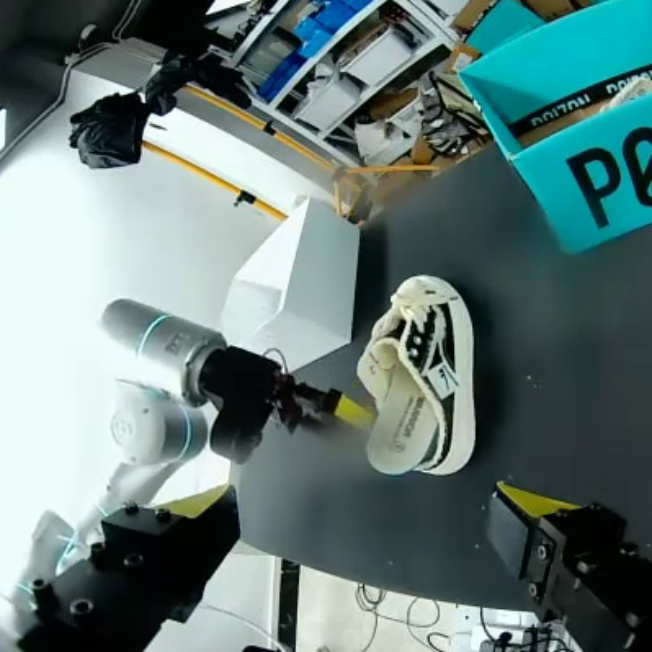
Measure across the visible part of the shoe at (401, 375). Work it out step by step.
Actual size ~ 12.4 cm
Endpoints: (358, 376), (473, 374)
Size in pixels = sqrt((473 - 358)**2 + (376 - 374)**2) = 115 px
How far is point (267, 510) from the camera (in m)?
0.640
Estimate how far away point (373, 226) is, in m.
0.684
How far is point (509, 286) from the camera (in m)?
0.389
